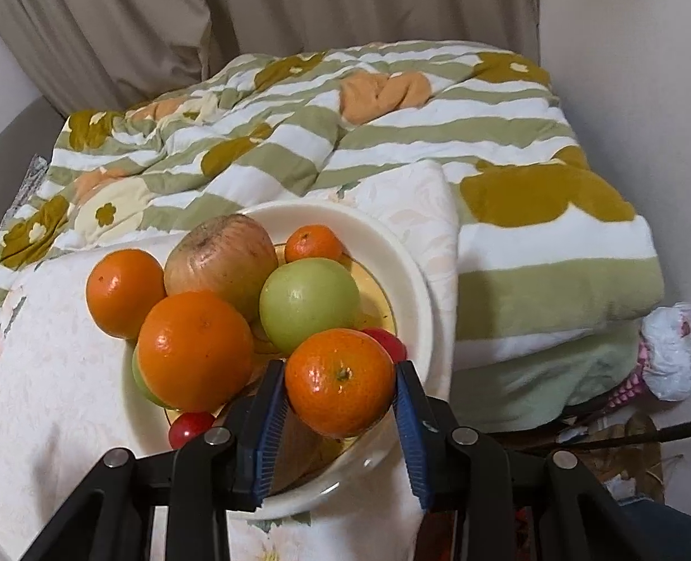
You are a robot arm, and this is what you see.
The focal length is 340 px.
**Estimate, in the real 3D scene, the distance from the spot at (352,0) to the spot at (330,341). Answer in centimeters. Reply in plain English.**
In the real scene, the spot at (352,0) and the spot at (330,341) are separated by 128.0 cm, point to point.

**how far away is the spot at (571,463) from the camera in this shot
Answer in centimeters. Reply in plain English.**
The distance from the camera to the spot at (571,463) is 5.9 cm.

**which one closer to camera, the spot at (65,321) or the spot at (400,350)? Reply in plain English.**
For the spot at (65,321) versus the spot at (400,350), closer to the camera is the spot at (400,350).

